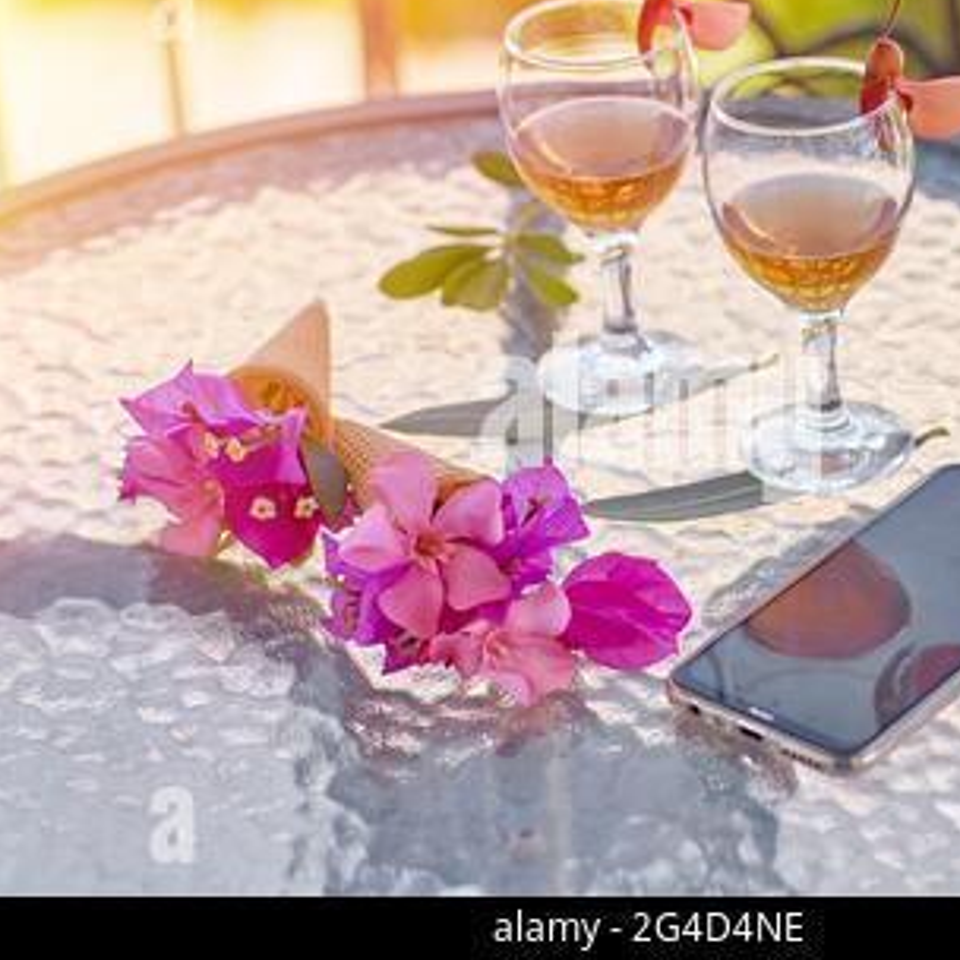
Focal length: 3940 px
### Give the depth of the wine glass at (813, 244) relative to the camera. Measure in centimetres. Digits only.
134

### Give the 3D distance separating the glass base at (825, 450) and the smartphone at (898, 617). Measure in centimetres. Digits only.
13

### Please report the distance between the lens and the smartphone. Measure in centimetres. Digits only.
128

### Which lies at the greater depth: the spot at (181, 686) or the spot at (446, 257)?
spot at (446, 257)

